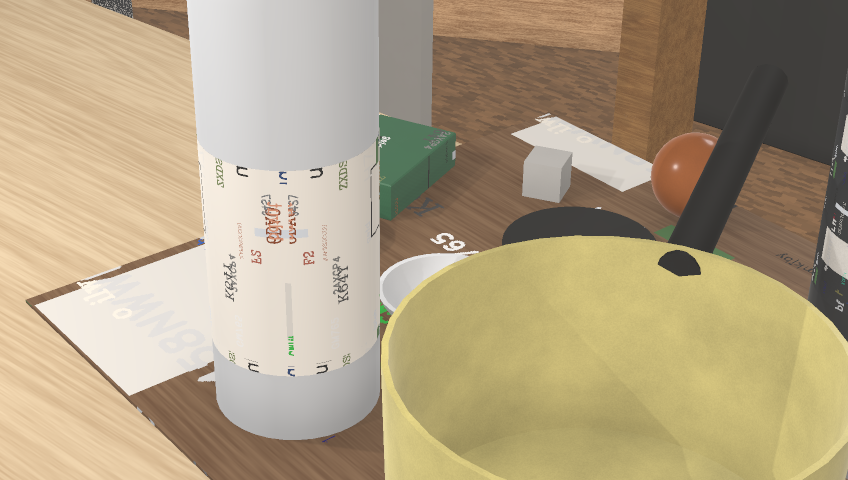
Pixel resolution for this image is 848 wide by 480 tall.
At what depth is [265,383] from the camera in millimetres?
717

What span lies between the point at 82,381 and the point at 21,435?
0.052m

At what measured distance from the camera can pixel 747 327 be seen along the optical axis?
0.672 meters

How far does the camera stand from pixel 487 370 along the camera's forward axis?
2.311 feet

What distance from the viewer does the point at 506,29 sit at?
3.659 m

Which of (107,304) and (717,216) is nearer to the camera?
(717,216)

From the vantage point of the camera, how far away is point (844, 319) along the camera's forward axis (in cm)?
77.0

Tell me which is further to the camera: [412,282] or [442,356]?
[412,282]

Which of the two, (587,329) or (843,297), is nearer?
(587,329)

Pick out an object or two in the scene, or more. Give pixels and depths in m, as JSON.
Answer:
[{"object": "cube", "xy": [547, 174], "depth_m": 0.949}]

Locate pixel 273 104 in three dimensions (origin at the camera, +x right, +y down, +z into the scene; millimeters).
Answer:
(-67, -60, 639)

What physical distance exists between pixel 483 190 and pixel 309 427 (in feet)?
0.950

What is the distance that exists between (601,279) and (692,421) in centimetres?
8.9

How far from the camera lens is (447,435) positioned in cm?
70.4

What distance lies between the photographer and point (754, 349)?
67.3cm

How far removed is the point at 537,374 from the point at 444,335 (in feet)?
0.229

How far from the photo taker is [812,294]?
0.796 meters

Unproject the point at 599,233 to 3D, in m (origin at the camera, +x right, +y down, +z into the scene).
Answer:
(0.112, -0.004, 0.913)
